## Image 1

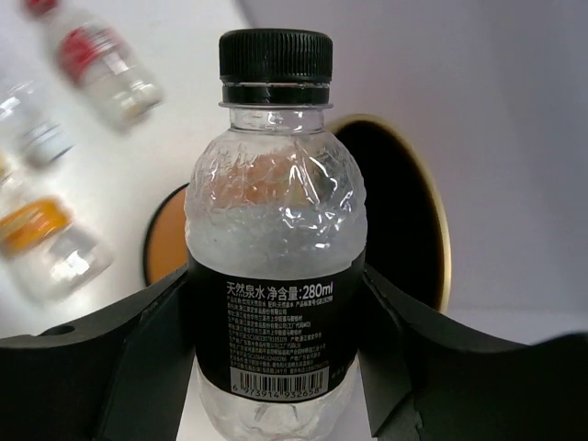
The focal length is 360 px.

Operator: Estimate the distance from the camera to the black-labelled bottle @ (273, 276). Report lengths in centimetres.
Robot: 9.5 centimetres
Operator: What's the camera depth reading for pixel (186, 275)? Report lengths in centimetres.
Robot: 12.0 centimetres
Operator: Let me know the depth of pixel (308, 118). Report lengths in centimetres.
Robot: 10.5 centimetres
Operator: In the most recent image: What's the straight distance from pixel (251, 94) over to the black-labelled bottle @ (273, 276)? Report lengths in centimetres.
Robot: 5.0 centimetres
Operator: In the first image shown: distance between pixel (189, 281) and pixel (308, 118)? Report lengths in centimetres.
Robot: 6.4 centimetres
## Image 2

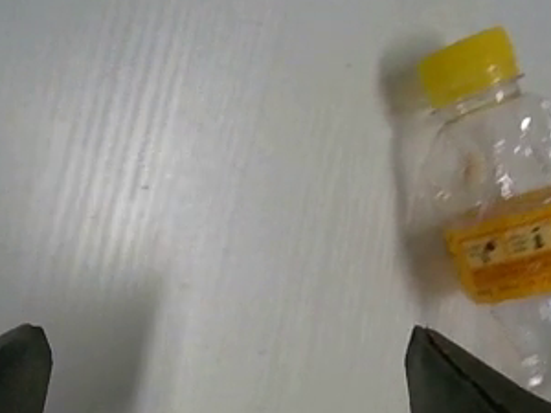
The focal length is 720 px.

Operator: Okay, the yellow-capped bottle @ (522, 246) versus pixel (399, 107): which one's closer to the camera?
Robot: the yellow-capped bottle @ (522, 246)
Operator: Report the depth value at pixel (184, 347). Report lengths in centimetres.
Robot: 22.9 centimetres
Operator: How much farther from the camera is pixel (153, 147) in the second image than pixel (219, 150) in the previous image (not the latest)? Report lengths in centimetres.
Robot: 12.0 centimetres
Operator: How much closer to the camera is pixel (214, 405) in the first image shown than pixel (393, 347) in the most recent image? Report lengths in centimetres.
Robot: 14.6 centimetres
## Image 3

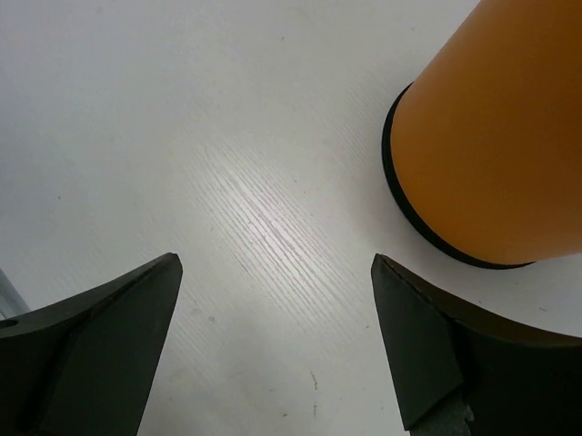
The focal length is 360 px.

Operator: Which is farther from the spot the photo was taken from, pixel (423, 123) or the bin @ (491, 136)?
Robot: pixel (423, 123)
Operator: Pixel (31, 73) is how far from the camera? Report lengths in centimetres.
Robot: 33.1 centimetres
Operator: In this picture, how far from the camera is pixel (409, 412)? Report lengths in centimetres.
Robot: 10.6 centimetres
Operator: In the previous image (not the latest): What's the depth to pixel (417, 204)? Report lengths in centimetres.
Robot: 27.1 centimetres
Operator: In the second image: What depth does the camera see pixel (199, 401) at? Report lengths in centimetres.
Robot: 23.0 centimetres
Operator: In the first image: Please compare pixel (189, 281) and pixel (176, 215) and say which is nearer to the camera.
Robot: pixel (189, 281)
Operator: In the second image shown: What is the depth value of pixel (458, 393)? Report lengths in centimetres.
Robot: 11.3 centimetres
